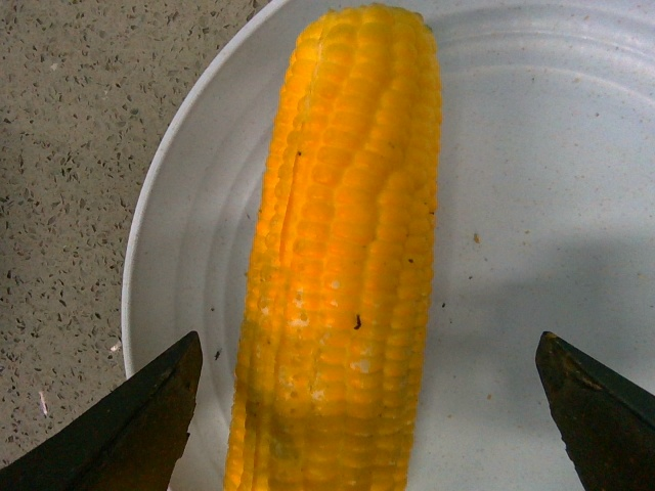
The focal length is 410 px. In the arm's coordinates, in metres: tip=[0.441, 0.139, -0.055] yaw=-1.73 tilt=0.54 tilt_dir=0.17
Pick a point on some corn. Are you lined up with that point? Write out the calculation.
Corn: at (333, 342)
Where the gripper would land: (359, 341)
Gap right in the image ≈ -0.004 m
Gap up in the image ≈ 0.002 m
Image right, in the arm's axes = (cos(yaw), sin(yaw)) = (cos(-1.73), sin(-1.73)) = (-0.159, -0.987)
Image up, in the arm's axes = (-sin(yaw), cos(yaw)) = (0.987, -0.159)
Move = gap right × image right + gap up × image up = -0.004 × (-0.159, -0.987) + 0.002 × (0.987, -0.159) = (0.003, 0.004) m
Target = tip + move = (0.441, 0.139) + (0.003, 0.004) = (0.444, 0.143) m
Distance to move = √(0.003² + 0.004²) = 0.005 m
Lined up (within 0.02 m)? 0.005 < 0.02, so yes
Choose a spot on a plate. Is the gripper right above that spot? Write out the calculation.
Plate: at (544, 248)
Where the gripper would land: (359, 341)
Gap right in the image ≈ 0.053 m
Gap up in the image ≈ 0.024 m
Image right, in the arm's axes = (cos(yaw), sin(yaw)) = (cos(-1.73), sin(-1.73)) = (-0.159, -0.987)
Image up, in the arm's axes = (-sin(yaw), cos(yaw)) = (0.987, -0.159)
Move = gap right × image right + gap up × image up = 0.053 × (-0.159, -0.987) + 0.024 × (0.987, -0.159) = (0.015, -0.056) m
Target = tip + move = (0.441, 0.139) + (0.015, -0.056) = (0.456, 0.083) m
Distance to move = √(0.015² + (-0.056)²) = 0.058 m
Lined up (within 0.02 m)? 0.058 ≥ 0.02, so no
